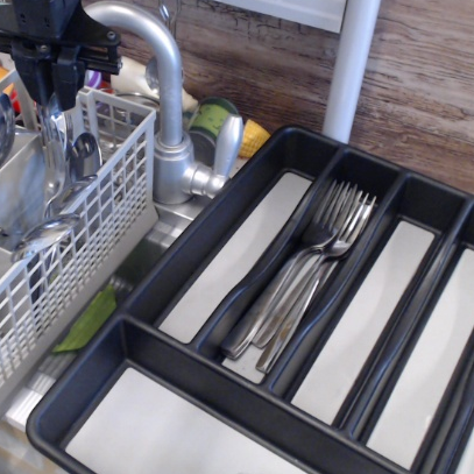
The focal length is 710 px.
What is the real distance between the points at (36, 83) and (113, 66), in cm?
6.2
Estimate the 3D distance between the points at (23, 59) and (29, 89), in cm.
3.0
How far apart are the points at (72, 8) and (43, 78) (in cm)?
6.3
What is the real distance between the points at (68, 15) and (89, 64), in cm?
3.5
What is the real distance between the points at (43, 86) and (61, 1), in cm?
8.5
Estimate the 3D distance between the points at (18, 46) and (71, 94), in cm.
4.9
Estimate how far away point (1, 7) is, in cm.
47.4
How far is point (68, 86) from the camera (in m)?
0.488
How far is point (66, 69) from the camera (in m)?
0.473
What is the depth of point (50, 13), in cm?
43.9
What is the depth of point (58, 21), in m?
0.448
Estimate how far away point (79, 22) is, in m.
0.467
